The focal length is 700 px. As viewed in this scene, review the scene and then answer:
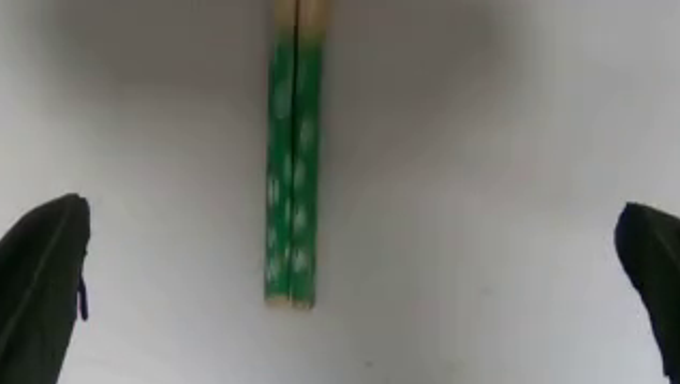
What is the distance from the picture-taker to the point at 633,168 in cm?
20.6

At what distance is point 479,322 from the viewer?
213 mm

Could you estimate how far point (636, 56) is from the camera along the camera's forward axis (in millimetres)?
200

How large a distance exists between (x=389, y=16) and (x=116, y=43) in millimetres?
75

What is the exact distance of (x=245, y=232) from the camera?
0.205 metres

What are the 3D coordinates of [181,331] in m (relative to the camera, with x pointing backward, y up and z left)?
(-0.211, -0.043, 0.048)

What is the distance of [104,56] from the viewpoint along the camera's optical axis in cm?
19.7

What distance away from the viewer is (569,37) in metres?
0.198

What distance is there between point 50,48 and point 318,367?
121 millimetres

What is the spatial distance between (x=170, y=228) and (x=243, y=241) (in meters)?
0.022

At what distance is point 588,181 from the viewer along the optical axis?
0.206 meters

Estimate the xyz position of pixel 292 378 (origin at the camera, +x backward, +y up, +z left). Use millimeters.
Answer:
(-213, -58, 15)

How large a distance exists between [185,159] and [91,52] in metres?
0.039

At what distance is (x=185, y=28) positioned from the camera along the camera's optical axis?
0.637 feet

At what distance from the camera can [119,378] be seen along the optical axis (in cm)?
21.3

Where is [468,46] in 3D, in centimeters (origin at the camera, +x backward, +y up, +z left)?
(-19.8, 3.9, -3.5)

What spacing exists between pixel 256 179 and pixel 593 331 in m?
0.110

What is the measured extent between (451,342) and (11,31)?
155 millimetres
